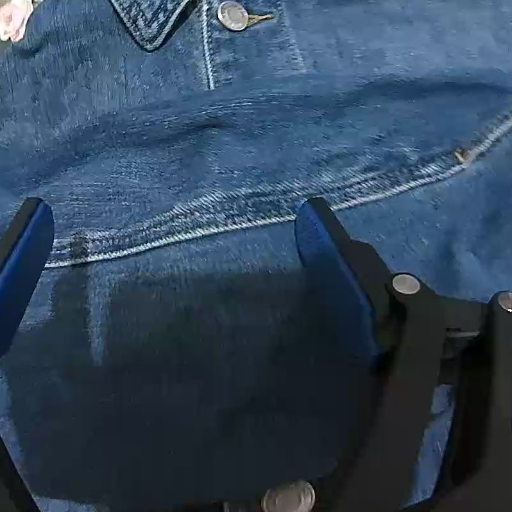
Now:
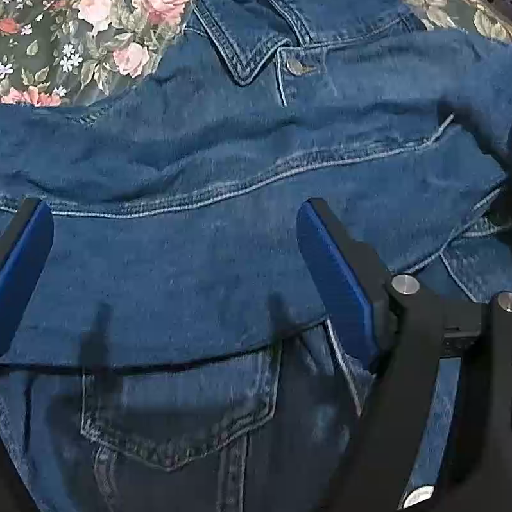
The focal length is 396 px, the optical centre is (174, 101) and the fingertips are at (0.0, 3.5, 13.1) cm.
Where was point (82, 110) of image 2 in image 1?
out of view
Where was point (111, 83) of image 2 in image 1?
out of view
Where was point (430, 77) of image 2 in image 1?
[462, 31]
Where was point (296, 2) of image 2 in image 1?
out of view
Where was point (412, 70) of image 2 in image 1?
[432, 19]
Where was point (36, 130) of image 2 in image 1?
out of view
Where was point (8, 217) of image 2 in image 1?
out of view
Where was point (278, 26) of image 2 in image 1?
out of view
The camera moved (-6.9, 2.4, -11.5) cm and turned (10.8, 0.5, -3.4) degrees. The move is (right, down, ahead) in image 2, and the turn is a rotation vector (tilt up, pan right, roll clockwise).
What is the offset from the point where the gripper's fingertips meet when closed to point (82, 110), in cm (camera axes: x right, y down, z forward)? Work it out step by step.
Match in image 1: out of view, so can't triangulate
Estimated depth ≈ 33.2 cm
Right of the camera ≈ -7.9 cm
Down from the camera ≈ 0.7 cm
Offset = (right, down, depth) - fingertips = (-7.9, 0.7, 33.2) - (0.0, 3.5, 13.1) = (-7.9, -2.8, 20.1) cm
Between the fingers? no
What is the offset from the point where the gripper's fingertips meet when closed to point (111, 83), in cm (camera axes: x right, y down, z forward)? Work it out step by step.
Match in image 1: out of view, so can't triangulate
Estimated depth ≈ 36.1 cm
Right of the camera = (x - centre x) · depth / focal length = (111 - 174) · 36.1 / 396 = -5.7 cm
Down from the camera = (y - centre y) · depth / focal length = (83 - 101) · 36.1 / 396 = -1.6 cm
Offset = (right, down, depth) - fingertips = (-5.7, -1.6, 36.1) - (0.0, 3.5, 13.1) = (-5.7, -5.1, 23.0) cm
Between the fingers? no
